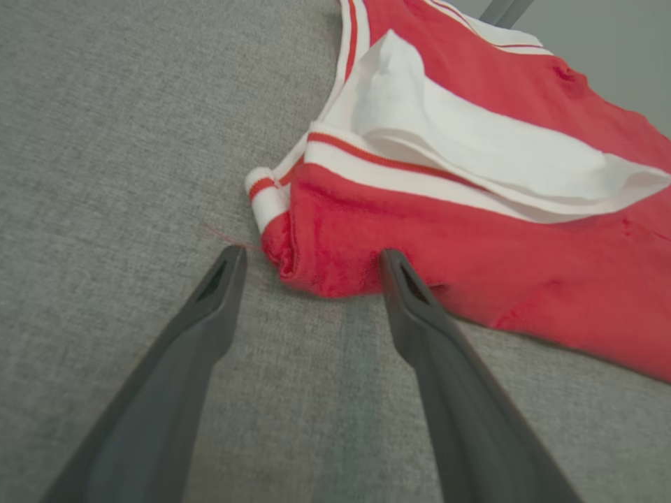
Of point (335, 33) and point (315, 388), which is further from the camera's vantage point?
point (335, 33)

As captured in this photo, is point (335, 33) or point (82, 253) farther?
point (335, 33)

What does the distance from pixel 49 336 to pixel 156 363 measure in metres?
0.035

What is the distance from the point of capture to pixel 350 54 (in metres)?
0.153

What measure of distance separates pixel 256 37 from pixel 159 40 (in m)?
0.041

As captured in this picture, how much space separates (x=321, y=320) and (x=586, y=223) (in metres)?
0.128

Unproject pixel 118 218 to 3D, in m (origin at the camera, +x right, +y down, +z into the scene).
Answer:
(-0.061, -0.009, 0.089)

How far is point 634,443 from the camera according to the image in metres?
0.129

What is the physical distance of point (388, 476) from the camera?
93 millimetres

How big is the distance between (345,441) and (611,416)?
0.342 ft

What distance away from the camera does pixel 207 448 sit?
0.078 m

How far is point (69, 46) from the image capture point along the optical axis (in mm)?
105

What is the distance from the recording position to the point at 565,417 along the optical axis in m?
0.122

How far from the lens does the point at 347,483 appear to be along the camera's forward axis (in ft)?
0.289

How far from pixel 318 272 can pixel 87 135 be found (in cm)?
8.2

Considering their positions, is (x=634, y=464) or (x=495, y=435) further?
(x=634, y=464)

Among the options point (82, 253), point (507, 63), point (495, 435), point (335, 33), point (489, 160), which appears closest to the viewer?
point (495, 435)

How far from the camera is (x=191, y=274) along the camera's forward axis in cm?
9.1

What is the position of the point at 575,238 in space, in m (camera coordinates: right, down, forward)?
(0.098, -0.005, 0.147)

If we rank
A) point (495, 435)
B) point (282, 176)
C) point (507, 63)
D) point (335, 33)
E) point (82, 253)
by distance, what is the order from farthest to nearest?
point (507, 63), point (335, 33), point (282, 176), point (82, 253), point (495, 435)

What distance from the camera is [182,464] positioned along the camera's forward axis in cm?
6.3

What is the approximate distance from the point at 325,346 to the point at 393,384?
0.023m

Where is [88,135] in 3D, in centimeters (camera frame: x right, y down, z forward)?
(-7.5, -3.5, 9.4)
